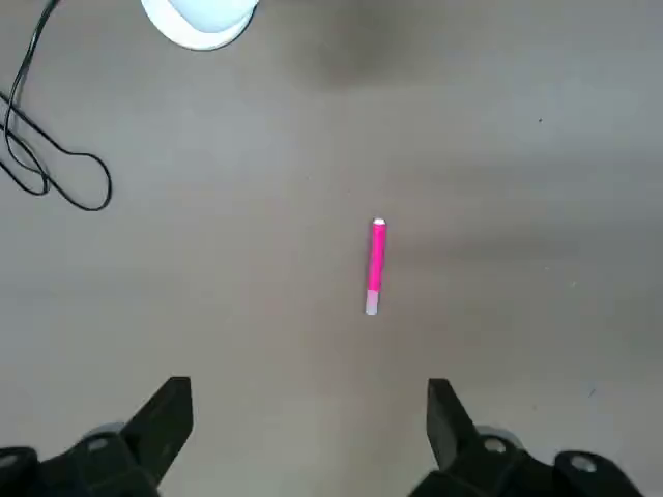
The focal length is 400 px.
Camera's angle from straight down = 13 deg
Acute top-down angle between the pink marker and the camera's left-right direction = 86 deg
